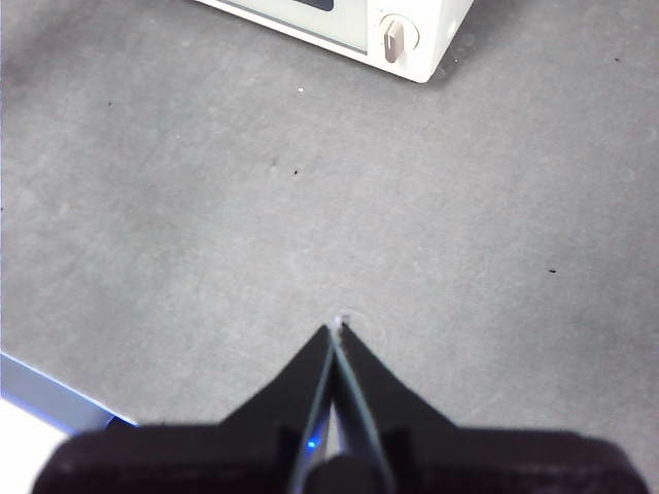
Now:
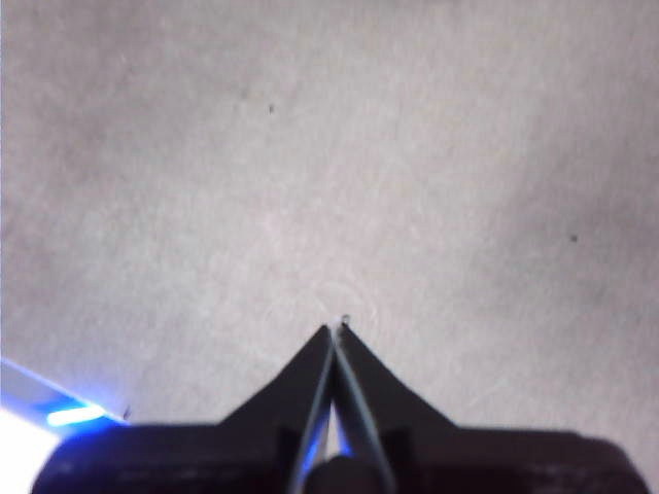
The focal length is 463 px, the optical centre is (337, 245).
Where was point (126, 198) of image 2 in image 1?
[173, 241]
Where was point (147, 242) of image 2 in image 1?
[189, 277]
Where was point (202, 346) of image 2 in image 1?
[232, 365]
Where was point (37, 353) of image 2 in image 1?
[85, 373]
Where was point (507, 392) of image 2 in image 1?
[504, 404]
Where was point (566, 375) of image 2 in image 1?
[556, 388]
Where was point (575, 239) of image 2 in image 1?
[552, 271]
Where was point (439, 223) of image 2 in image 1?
[436, 259]
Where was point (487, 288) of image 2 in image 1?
[481, 313]
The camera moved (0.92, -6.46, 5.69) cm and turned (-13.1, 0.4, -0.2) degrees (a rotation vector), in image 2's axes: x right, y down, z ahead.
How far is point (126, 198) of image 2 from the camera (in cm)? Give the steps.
In image 1: (173, 241)
Lens distortion: small
With the camera's turn undone = (173, 241) rotated by (13.1, -0.4, 0.2) degrees = (165, 132)
Disparity in y = 132 - 198 = -66 px
Pixels from centre = 132 - 245 = -113 px
Depth = (focal length * move down - pixels from centre * move ahead) / disparity = (463 * (-6.46) - (-113) * 5.69) / (-66) = (-2990.98 - (-642.97)) / (-66) = -2348.01 / (-66) = 35.6 cm
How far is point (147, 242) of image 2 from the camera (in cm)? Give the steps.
In image 1: (189, 277)
Lens distortion: small
With the camera's turn undone = (189, 277) rotated by (13.1, -0.4, 0.2) degrees = (184, 170)
Disparity in y = 170 - 242 = -72 px
Pixels from centre = 170 - 245 = -75 px
Depth = (focal length * move down - pixels from centre * move ahead) / disparity = (463 * (-6.46) - (-75) * 5.69) / (-72) = (-2990.98 - (-426.75)) / (-72) = -2564.23 / (-72) = 35.6 cm
